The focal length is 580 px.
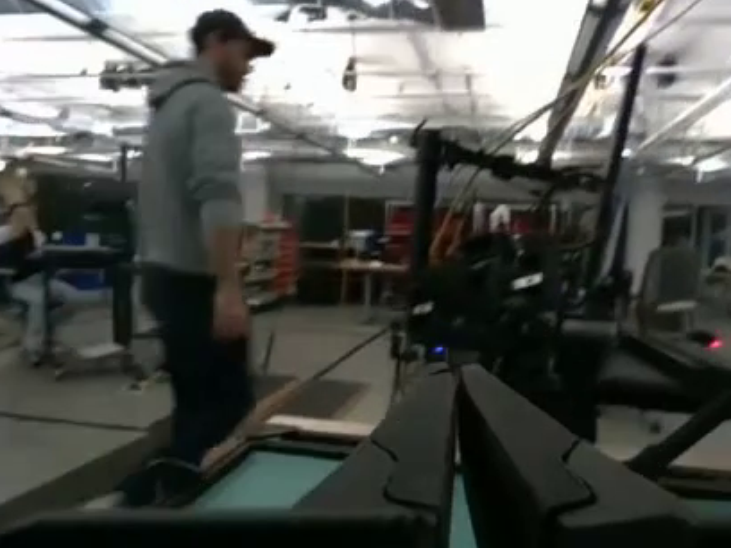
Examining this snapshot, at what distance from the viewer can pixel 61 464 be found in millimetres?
2603

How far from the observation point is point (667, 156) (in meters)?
4.285

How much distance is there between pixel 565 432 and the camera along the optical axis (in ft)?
0.243

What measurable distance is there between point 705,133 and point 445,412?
195.59 inches

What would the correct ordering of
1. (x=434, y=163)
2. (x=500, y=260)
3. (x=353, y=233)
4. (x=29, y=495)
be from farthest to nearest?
(x=353, y=233)
(x=29, y=495)
(x=434, y=163)
(x=500, y=260)

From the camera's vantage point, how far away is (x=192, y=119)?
1.435m

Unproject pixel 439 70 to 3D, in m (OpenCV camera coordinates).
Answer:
(0.589, -1.587, 4.542)

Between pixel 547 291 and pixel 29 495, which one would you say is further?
pixel 29 495

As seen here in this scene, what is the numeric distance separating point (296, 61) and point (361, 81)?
57.4 centimetres

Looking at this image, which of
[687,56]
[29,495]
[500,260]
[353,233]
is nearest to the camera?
[500,260]

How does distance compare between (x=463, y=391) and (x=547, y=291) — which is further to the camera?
(x=547, y=291)

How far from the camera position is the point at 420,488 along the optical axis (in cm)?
6.0

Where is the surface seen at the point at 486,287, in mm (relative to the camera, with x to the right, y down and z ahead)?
(129, 15, 608)

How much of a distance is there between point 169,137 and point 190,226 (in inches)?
8.87

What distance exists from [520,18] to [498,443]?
13.336 ft

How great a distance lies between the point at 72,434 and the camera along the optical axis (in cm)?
292.8

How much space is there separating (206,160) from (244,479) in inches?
37.56

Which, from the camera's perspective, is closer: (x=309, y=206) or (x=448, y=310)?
(x=448, y=310)

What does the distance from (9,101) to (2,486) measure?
3887 mm

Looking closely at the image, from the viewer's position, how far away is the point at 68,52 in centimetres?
499.1

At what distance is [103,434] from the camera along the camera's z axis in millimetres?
2927

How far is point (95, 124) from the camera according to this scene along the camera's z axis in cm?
507.2

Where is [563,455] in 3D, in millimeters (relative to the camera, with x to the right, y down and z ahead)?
(24, 22, 67)
